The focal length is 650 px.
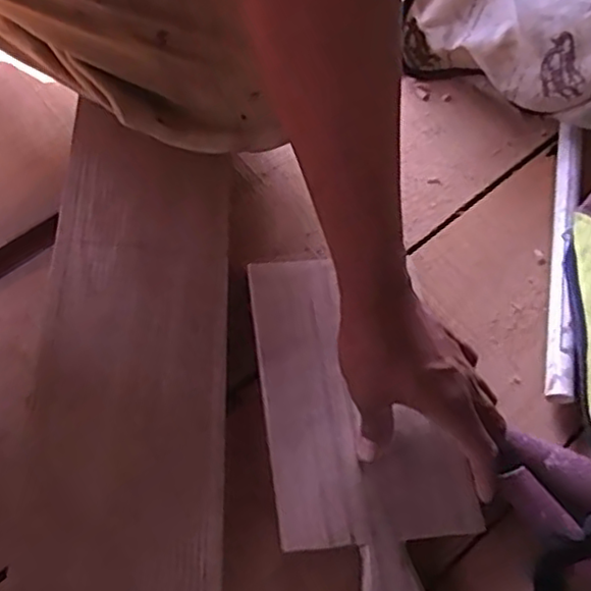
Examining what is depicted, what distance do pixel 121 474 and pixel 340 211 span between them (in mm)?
233

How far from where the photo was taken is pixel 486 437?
460 mm

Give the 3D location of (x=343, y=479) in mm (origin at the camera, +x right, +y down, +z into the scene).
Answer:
(31, 129, 480)

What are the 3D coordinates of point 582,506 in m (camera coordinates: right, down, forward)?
(0.197, 0.147, 0.502)

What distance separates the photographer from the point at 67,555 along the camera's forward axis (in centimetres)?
41.9

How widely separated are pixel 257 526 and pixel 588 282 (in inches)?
11.43

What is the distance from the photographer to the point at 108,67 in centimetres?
44.6

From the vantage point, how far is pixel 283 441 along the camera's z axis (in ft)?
1.600

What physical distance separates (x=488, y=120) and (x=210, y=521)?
1.527 ft

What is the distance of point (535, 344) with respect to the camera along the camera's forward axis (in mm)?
577

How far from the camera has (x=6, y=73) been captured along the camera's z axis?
1.914ft

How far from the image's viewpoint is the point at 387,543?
0.468 m

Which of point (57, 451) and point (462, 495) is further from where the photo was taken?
point (462, 495)

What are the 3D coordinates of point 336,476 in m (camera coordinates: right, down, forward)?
(0.026, 0.127, 0.480)

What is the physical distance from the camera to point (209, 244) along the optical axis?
0.533 m

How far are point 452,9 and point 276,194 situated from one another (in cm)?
24.0

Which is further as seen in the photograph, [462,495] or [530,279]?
[530,279]

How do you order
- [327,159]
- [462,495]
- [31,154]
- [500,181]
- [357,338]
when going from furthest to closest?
1. [500,181]
2. [31,154]
3. [462,495]
4. [357,338]
5. [327,159]

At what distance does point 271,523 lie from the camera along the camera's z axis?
485mm

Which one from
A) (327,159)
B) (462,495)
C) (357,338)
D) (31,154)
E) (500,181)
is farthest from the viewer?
(500,181)

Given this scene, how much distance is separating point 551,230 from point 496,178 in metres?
0.069

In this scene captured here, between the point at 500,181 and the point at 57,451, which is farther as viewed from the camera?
the point at 500,181

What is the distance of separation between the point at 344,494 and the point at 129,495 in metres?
0.150
